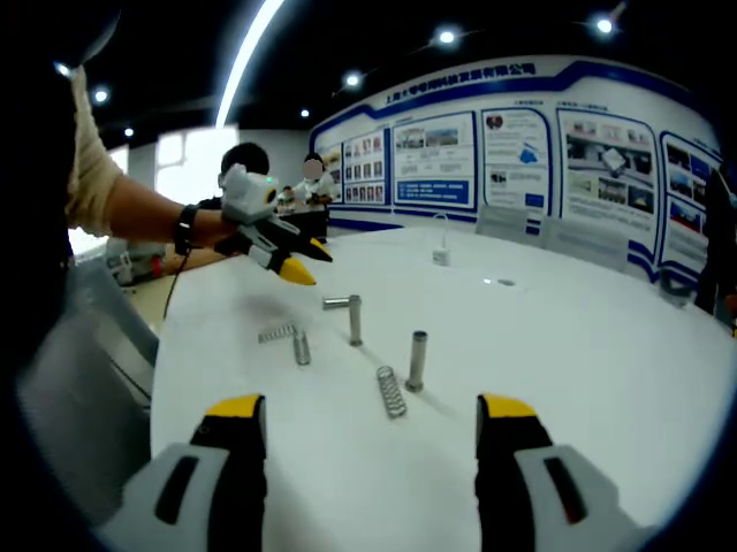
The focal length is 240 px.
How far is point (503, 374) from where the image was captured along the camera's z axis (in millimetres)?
206

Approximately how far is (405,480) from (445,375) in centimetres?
11.6

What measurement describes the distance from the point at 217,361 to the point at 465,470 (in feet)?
0.867

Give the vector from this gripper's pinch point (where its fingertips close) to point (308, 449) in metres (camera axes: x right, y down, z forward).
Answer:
(-0.050, 0.056, 0.015)

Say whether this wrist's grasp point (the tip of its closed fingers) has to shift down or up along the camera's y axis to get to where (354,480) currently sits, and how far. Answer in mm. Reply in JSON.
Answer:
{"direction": "down", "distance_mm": 64}

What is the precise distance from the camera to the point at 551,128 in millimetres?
1266

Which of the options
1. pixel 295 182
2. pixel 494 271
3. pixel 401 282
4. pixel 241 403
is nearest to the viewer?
pixel 241 403

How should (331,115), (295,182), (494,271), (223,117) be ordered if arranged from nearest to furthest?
(494,271) → (223,117) → (331,115) → (295,182)

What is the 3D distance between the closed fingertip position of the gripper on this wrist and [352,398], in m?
0.078

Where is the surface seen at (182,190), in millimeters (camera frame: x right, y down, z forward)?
(-3458, -1721, 3158)

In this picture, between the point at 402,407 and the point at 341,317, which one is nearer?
the point at 402,407

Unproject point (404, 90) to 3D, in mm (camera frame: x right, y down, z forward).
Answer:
(404, -2425, 2282)

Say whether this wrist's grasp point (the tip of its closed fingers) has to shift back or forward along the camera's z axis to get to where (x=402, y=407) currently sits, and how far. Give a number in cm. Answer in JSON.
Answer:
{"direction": "forward", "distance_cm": 4.8}

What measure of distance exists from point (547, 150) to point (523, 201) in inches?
21.32

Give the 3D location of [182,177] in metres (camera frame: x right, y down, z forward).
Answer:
(-3.470, -1.959, 3.090)

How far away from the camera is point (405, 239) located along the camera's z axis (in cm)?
88.6

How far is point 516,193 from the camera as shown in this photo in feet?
5.763

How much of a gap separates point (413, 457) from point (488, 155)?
2.400m

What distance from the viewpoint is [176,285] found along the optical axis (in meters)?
0.460

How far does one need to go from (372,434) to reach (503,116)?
2.460 metres

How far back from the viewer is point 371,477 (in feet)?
0.394

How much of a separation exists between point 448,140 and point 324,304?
2.480 meters

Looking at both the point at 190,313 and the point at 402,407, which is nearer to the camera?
the point at 402,407

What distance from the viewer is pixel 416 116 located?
2303mm

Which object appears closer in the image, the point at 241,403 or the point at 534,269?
the point at 241,403

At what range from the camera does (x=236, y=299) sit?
0.387 m

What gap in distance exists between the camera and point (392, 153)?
2.773 m
